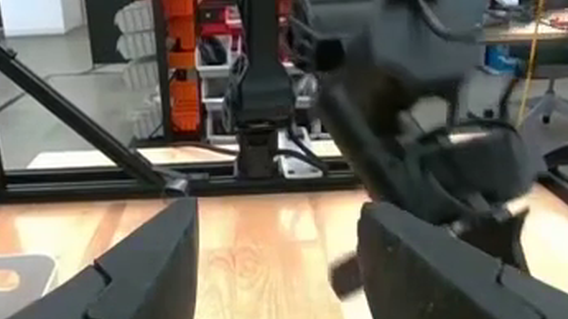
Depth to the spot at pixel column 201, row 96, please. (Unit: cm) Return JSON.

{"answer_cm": 242.2}

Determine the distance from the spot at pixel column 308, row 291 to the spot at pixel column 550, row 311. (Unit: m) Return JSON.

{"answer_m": 0.455}

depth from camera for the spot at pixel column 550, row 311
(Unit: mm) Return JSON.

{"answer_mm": 66}

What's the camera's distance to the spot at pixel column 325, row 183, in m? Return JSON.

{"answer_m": 0.700}

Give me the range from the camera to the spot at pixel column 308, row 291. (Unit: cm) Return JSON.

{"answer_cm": 50.9}

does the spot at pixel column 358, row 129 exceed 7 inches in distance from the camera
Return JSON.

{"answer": true}

